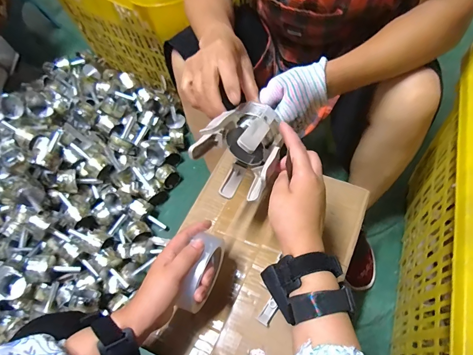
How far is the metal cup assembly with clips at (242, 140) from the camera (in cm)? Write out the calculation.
Edge pixels: (193, 159), (262, 104)
Real size ≈ 11.0 cm
Size in the image = √((262 − 193)² + (159 − 104)²) = 88 px
Focal length ≈ 300 px
Distance from the camera = focal length × real size / size in the image = 300 × 11.0 / 88 = 37.5 cm
